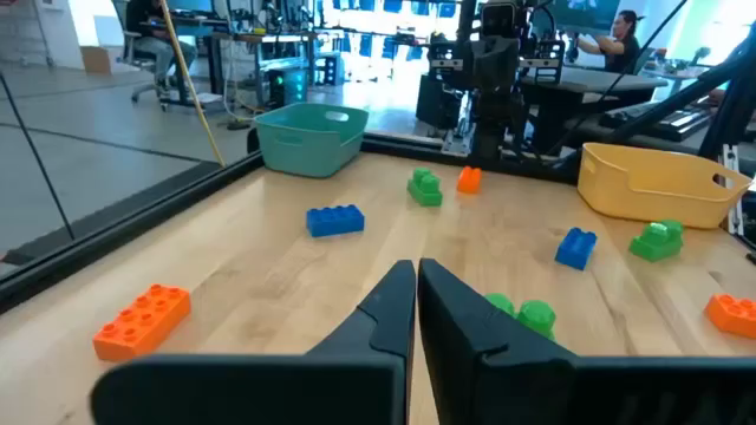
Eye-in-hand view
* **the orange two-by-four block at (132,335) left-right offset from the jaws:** 0.183 m to the left
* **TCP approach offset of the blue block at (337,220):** 0.324 m
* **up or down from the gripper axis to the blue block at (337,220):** Down
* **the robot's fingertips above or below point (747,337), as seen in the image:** Above
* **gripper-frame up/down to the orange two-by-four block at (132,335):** 0.112 m down
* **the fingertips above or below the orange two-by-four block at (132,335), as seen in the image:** Above
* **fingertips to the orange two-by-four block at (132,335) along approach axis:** 0.121 m
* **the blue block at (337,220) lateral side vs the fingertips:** Left
